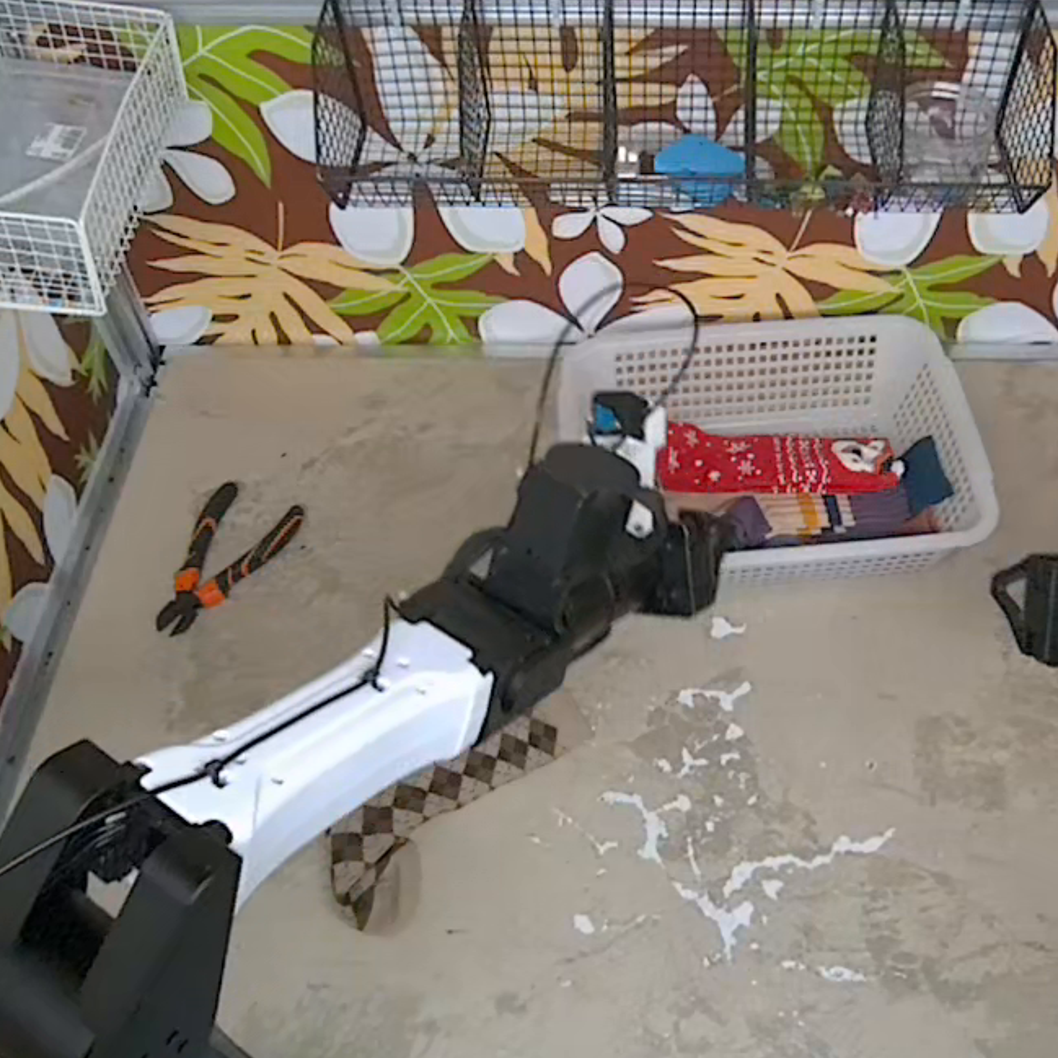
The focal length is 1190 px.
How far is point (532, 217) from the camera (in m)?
1.14
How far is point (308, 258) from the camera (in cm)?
118.2
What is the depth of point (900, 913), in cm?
87.4
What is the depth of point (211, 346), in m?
1.26
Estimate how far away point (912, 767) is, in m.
0.95
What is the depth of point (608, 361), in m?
1.09
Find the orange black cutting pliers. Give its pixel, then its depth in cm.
(189, 590), 103.4 cm
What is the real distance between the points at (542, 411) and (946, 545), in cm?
46.8
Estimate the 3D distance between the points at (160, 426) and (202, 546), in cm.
19.7
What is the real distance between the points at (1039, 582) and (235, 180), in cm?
80.1
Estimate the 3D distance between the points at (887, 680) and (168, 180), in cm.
78.9
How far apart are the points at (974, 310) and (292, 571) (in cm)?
72.0
